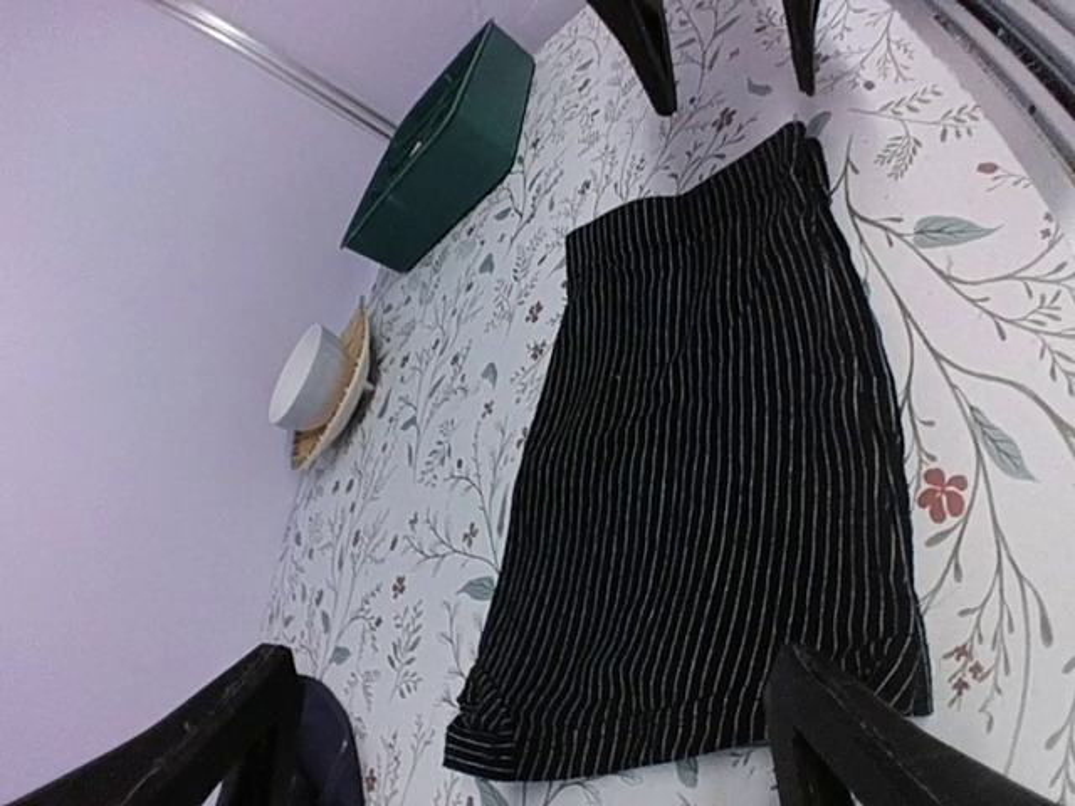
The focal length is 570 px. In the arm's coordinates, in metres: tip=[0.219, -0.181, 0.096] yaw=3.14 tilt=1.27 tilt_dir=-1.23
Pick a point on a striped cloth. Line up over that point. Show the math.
Striped cloth: at (711, 507)
Spot straight below the gripper: (751, 703)
Error right in the picture: about -0.008 m
Error up in the picture: about 0.069 m
Picture right, in the arm's axes = (cos(yaw), sin(yaw)) = (cos(3.14), sin(3.14)) = (-1.000, 0.002)
Picture up, in the arm's axes = (-sin(yaw), cos(yaw)) = (-0.002, -1.000)
Move = error right * picture right + error up * picture up = -0.008 * (-1.000, 0.002) + 0.069 * (-0.002, -1.000) = (0.008, -0.069) m
New position = tip + move = (0.219, -0.181) + (0.008, -0.069) = (0.227, -0.250) m
Distance to move = sqrt(0.008^2 + (-0.069)^2) = 0.069 m
Lined up to begin with (within 0.02 m)? 0.069 >= 0.02, so no
